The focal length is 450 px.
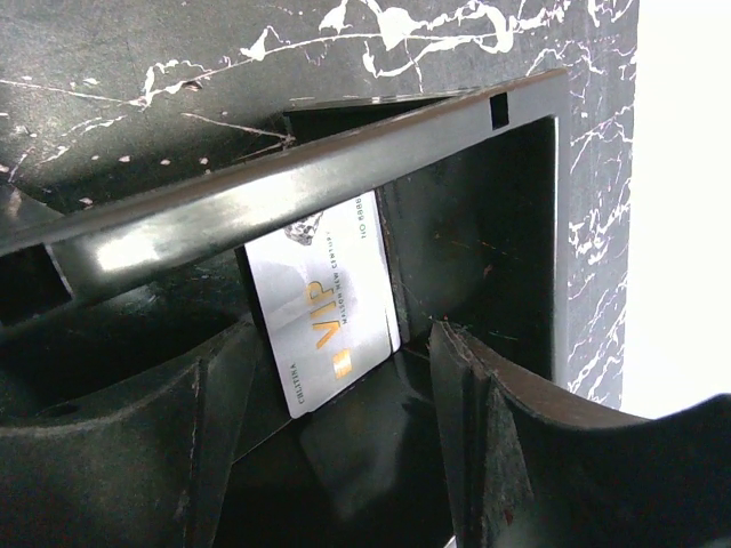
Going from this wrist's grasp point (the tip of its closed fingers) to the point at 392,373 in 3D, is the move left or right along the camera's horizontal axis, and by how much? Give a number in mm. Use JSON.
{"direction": "right", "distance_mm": 19}

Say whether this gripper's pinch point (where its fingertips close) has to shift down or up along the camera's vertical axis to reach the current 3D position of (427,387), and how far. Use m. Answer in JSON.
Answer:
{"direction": "down", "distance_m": 0.027}

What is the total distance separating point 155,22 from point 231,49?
21 mm

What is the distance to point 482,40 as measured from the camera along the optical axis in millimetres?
209

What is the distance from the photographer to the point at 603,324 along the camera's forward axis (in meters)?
0.401

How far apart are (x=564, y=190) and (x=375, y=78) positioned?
0.086 metres

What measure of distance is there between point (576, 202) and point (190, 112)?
269mm

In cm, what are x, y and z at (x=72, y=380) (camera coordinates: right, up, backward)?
(-7.9, -2.8, -12.0)

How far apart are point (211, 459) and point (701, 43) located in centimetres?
41.1

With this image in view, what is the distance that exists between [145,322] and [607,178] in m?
0.336

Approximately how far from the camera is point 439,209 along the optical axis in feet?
0.507

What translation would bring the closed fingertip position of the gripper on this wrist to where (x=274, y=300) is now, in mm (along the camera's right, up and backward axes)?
(-24, 9, -6)

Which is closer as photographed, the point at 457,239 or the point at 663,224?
the point at 457,239

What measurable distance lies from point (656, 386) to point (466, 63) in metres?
0.433

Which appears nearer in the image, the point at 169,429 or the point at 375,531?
the point at 169,429

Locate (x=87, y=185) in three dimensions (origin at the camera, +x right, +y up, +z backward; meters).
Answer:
(-0.072, 0.024, -0.115)

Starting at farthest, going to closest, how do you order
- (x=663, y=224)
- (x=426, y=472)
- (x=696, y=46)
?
(x=663, y=224)
(x=696, y=46)
(x=426, y=472)

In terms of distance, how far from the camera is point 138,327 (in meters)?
0.129

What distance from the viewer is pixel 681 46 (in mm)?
329

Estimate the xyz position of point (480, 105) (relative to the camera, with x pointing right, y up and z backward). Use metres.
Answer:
(0.024, 0.036, -0.093)

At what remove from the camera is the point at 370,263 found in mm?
180

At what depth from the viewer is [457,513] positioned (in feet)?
0.367

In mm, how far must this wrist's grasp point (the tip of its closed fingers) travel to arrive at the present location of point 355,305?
31

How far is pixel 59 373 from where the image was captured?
0.386ft

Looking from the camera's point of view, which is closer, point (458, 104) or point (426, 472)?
point (458, 104)

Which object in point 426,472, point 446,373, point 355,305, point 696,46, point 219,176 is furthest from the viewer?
point 696,46

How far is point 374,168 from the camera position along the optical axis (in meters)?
0.076
